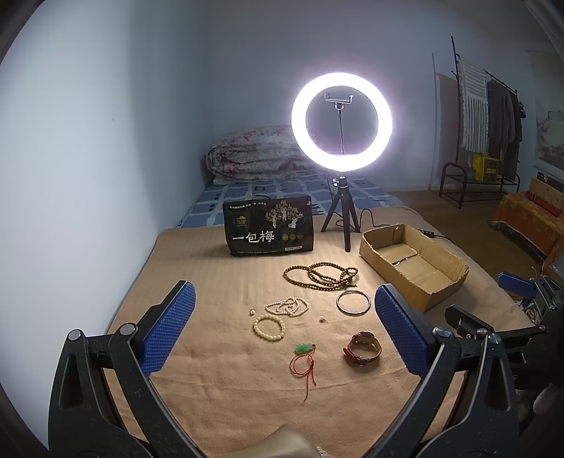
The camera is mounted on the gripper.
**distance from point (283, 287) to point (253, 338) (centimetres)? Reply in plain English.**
The distance from point (283, 287) to point (253, 338) is 14.9 centimetres.

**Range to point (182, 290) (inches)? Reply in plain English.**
The range from the camera to point (182, 290) is 3.8 inches.

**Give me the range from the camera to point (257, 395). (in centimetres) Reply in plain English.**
The z-distance from the camera to point (257, 395) is 25.1 centimetres.

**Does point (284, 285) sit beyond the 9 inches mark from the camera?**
yes

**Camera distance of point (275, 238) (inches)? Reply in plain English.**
Point (275, 238) lies at roughly 23.1 inches from the camera.

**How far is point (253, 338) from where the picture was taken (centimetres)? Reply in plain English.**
The distance from the camera to point (253, 338) is 35.2 centimetres.

